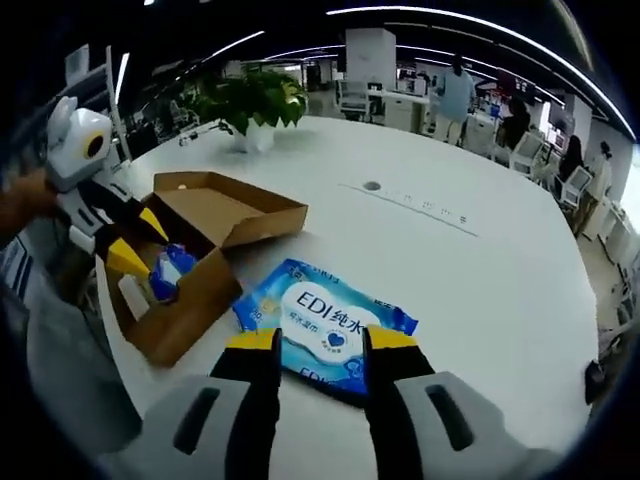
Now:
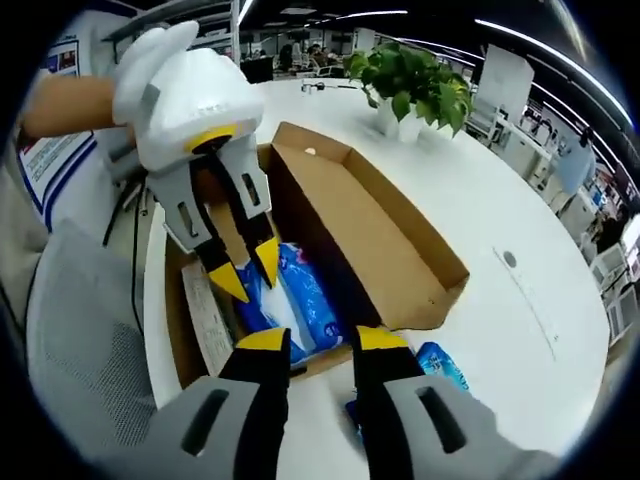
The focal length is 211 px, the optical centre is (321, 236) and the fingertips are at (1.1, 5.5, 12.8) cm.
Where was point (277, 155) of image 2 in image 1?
[157, 198]
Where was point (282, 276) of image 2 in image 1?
[174, 262]
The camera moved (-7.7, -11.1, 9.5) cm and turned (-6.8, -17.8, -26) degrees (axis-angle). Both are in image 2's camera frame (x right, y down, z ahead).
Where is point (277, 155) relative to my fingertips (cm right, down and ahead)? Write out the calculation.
In image 1: (157, 198)
Lens distortion: too large to triangulate
Depth by eye ≈ 27.3 cm
Right of the camera ≈ -6.0 cm
Down from the camera ≈ -11.2 cm
From the fingertips = (right, down, depth) - fingertips = (-6.0, -11.2, 27.3) - (1.1, 5.5, 12.8) = (-7.1, -16.7, 14.5) cm
Would closing now pinch that exact spot? no
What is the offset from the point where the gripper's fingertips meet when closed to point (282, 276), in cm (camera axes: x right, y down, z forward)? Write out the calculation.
In image 1: (174, 262)
Lens distortion: too large to triangulate
Depth by eye ≈ 20.2 cm
Right of the camera = (x - centre x) × depth / focal length = (282 - 321) × 20.2 / 211 = -3.7 cm
Down from the camera = (y - centre y) × depth / focal length = (276 - 236) × 20.2 / 211 = 3.8 cm
From the fingertips = (right, down, depth) - fingertips = (-3.7, 3.8, 20.2) - (1.1, 5.5, 12.8) = (-4.8, -1.7, 7.4) cm
Would closing now pinch that exact spot? no
